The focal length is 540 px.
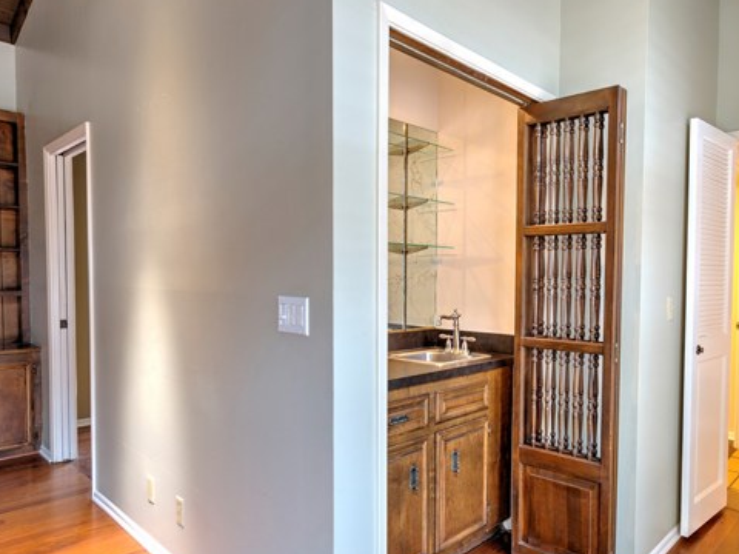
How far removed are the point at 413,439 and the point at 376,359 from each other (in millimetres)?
622

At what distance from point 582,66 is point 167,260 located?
2.06m

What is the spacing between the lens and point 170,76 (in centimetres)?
240

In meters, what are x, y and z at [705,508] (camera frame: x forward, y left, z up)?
(2.73, -1.81, -1.25)

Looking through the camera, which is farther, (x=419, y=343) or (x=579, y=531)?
(x=419, y=343)

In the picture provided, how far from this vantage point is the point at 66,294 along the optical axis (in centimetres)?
396

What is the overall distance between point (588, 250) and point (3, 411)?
4020mm

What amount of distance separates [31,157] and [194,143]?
100.0 inches

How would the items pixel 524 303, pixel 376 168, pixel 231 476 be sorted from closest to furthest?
pixel 376 168 → pixel 231 476 → pixel 524 303

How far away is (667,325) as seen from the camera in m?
2.49

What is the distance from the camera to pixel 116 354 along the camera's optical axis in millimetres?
2889

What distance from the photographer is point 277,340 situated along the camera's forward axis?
1.79 m

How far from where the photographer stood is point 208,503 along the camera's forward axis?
216 cm

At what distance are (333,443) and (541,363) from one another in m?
1.26

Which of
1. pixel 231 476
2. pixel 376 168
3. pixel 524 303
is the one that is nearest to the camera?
pixel 376 168

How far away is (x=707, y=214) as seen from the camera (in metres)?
2.68

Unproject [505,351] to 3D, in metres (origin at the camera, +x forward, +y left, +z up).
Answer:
(3.00, -0.78, -0.43)

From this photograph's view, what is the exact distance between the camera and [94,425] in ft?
10.3

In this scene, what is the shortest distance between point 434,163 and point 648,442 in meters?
2.00

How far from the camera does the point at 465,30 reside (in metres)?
2.02

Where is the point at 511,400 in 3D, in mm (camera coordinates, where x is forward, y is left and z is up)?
(2586, -705, -611)

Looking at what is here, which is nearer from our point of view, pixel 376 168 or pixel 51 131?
pixel 376 168
